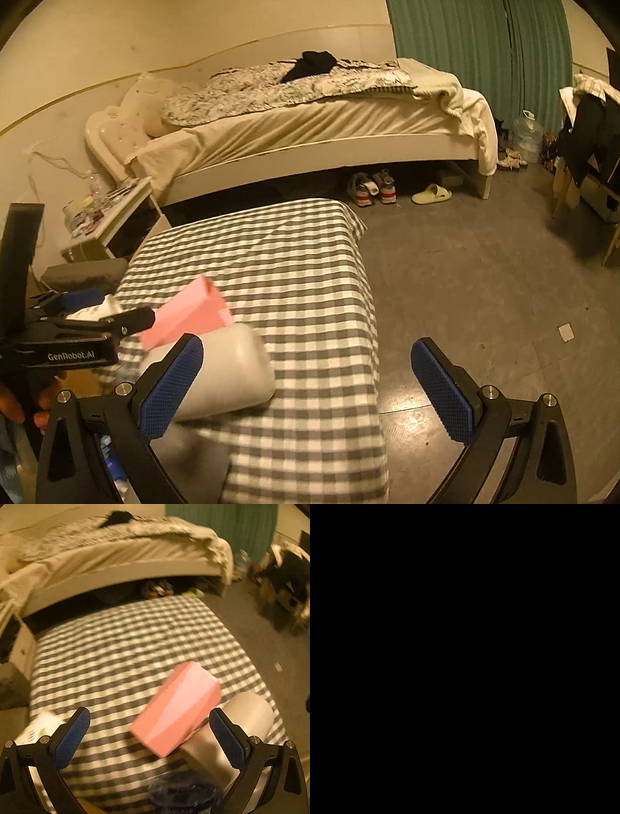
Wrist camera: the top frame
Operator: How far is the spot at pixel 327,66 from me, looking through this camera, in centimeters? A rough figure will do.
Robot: about 131 centimeters
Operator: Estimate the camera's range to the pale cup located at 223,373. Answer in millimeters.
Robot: about 149 millimeters
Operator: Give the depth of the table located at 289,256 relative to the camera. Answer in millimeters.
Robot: about 322 millimeters
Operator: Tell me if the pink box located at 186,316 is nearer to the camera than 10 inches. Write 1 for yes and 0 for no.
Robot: 1
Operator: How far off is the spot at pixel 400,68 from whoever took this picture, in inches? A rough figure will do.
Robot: about 53 inches
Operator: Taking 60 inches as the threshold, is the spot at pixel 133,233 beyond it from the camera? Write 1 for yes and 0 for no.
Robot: 0
